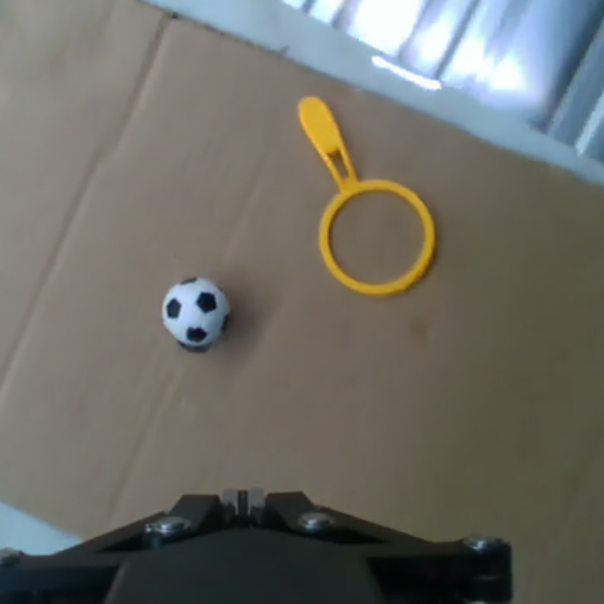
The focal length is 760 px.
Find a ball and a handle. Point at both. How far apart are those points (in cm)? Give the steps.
Ball: at (193, 304), depth: about 38.0 cm
Handle: at (316, 118), depth: about 40.5 cm
Gap across the image: about 11.8 cm
Depth gap = 40.5 - 38.0 = 2.5 cm
Total distance = sqrt(gap across the image^2 + depth gap^2) = sqrt(11.8^2 + 2.5^2) = 12.1 cm
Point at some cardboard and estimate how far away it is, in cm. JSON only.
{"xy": [537, 403], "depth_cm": 40.0}
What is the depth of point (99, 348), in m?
0.42
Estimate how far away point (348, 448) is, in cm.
41.0
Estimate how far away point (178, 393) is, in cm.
41.8
